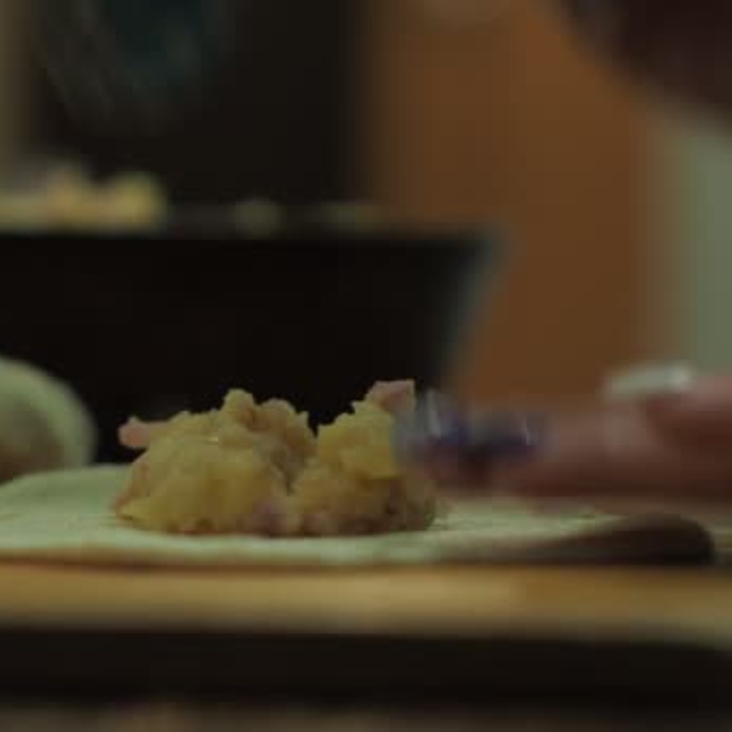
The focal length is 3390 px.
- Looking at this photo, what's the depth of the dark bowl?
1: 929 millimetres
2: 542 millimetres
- 1
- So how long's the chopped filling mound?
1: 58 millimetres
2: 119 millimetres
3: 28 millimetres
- 1
